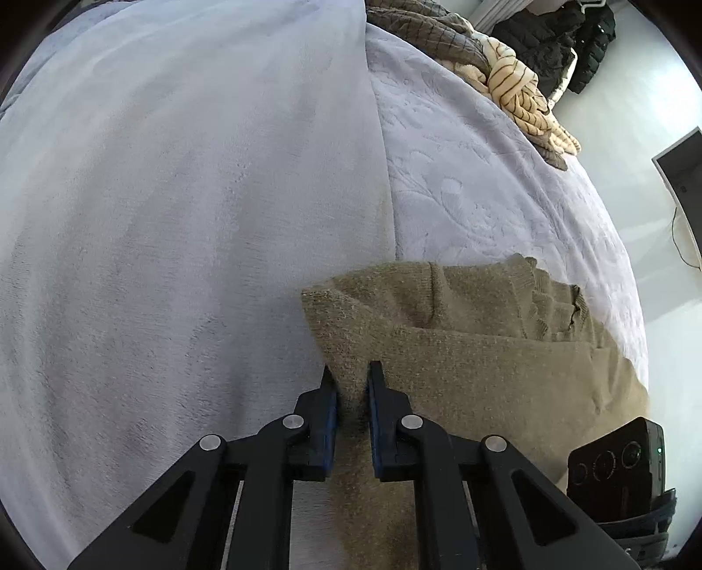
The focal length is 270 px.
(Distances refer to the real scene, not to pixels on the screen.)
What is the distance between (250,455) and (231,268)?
0.291 feet

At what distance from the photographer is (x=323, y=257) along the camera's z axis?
0.499 ft

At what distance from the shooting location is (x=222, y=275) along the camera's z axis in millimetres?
120

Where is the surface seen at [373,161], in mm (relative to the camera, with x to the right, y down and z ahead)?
(17, -107, 189)

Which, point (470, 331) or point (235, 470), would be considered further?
point (470, 331)

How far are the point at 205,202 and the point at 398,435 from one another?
0.143 metres

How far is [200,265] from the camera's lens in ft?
0.380

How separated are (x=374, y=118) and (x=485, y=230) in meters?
0.144

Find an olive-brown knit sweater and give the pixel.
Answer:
(474, 360)

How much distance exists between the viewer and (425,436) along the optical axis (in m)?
0.071

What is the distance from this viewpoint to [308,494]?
0.117 metres

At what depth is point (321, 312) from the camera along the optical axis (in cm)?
13.6

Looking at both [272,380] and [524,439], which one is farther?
[524,439]

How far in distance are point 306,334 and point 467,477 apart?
10.0 cm

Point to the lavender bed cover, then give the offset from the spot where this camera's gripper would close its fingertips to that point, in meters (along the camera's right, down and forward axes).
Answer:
(176, 219), offset (-0.092, -0.076, -0.015)

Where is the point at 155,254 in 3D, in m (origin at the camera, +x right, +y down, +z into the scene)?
(-0.098, -0.022, 0.107)

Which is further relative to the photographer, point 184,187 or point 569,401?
point 569,401

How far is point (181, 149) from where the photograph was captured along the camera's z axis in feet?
0.412

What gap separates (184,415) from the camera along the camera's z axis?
3.73 inches
